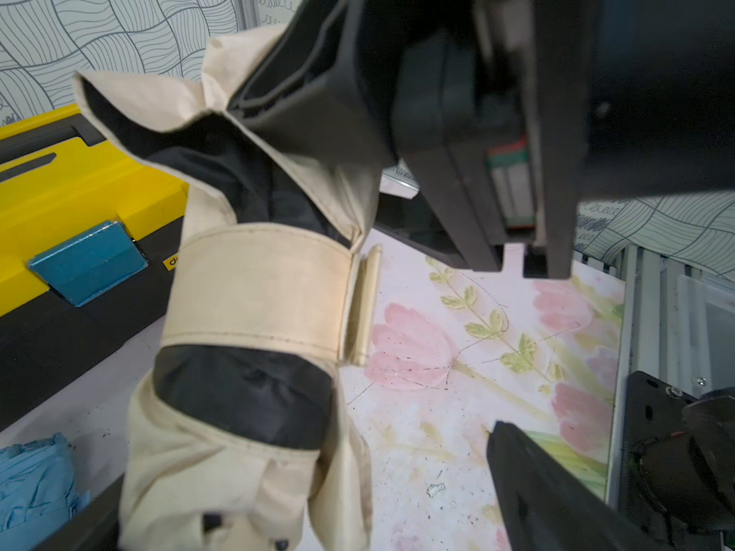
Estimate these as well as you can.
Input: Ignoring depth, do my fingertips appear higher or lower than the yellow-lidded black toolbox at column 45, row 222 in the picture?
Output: lower
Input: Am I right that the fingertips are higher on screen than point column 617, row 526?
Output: yes
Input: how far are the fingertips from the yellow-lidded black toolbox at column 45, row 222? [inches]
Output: 10.9 inches
